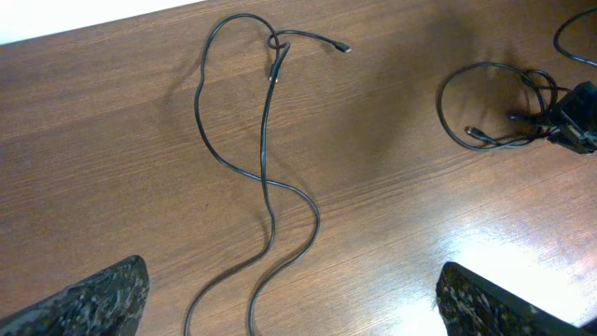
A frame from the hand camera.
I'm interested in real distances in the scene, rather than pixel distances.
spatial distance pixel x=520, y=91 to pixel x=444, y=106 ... 16.7 cm.
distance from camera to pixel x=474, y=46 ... 57.6 cm.
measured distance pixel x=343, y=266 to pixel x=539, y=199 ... 38.0 cm.
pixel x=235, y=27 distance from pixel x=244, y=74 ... 8.6 cm.
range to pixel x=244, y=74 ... 49.9 cm.
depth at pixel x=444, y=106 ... 54.1 cm.
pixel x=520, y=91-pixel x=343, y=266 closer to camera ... Pixel x=343, y=266.
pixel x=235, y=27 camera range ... 51.1 cm.
